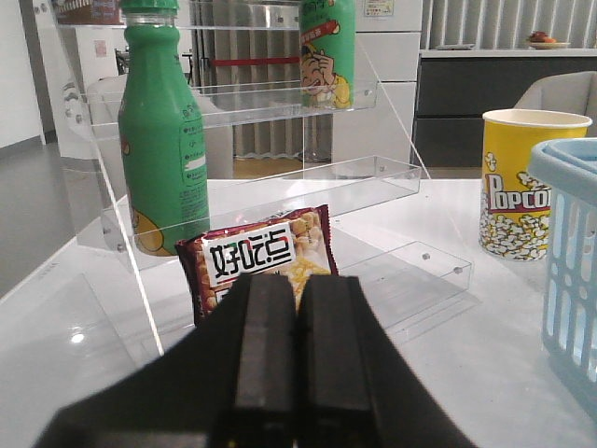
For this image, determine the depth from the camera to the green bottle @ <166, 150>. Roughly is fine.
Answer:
About 14 inches
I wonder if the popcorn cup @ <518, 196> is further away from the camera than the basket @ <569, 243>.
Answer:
Yes
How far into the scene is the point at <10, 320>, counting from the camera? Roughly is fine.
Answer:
About 19 inches
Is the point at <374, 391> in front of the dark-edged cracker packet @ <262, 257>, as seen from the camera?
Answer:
Yes
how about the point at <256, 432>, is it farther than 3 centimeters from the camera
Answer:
Yes
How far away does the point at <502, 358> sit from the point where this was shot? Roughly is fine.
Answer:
About 16 inches
